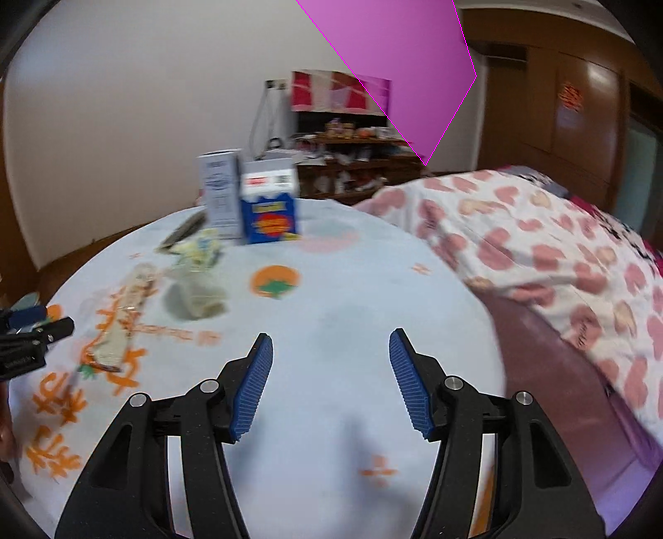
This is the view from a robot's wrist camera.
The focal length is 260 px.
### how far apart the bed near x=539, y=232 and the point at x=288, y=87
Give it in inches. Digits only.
79.8

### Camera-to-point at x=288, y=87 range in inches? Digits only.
66.4

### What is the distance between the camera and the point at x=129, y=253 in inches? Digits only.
12.7

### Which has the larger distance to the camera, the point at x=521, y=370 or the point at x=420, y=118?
point at x=420, y=118

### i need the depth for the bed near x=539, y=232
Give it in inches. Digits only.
21.2

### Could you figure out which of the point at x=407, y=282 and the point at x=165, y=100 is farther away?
point at x=165, y=100

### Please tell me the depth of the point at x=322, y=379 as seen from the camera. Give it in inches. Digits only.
7.0

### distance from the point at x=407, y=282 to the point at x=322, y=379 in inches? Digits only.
5.7

